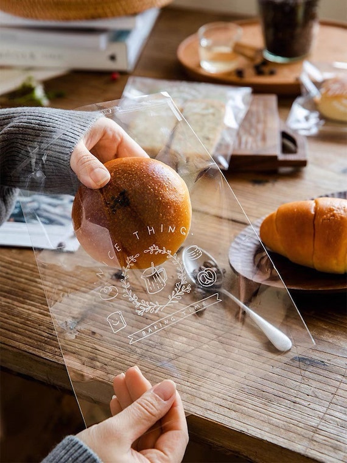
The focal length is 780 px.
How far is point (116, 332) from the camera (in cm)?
63.5
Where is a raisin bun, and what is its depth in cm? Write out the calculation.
Position in the image: (134, 214)
Opposite edges: (79, 241), (186, 186)
Size in the image = √((186 − 79)² + (241 − 186)²) = 120 px
Real size ≈ 9.3 cm
Depth = focal length × real size / size in the image = 780 × 9.3 / 120 = 60.5 cm
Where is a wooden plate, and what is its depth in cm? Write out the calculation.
Position in the image: (288, 270)
Opposite edges: (229, 250), (346, 286)
Size in the image = √((346 − 229)² + (286 − 250)²) = 122 px
Real size ≈ 10.5 cm
Depth = focal length × real size / size in the image = 780 × 10.5 / 122 = 67.1 cm
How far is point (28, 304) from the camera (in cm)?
70.0
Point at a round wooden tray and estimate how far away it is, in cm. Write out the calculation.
Position in the image: (283, 72)
Opposite edges: (185, 68), (345, 50)
Size in the image = √((345 − 185)² + (68 − 50)²) = 161 px
Real size ≈ 21.8 cm
Depth = focal length × real size / size in the image = 780 × 21.8 / 161 = 105.6 cm
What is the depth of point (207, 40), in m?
1.059
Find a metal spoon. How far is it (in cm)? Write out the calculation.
Position in the image: (216, 282)
Opposite edges: (183, 250), (289, 348)
Size in the image = √((289 − 183)² + (348 − 250)²) = 144 px
Real size ≈ 11.9 cm
Depth = focal length × real size / size in the image = 780 × 11.9 / 144 = 64.5 cm
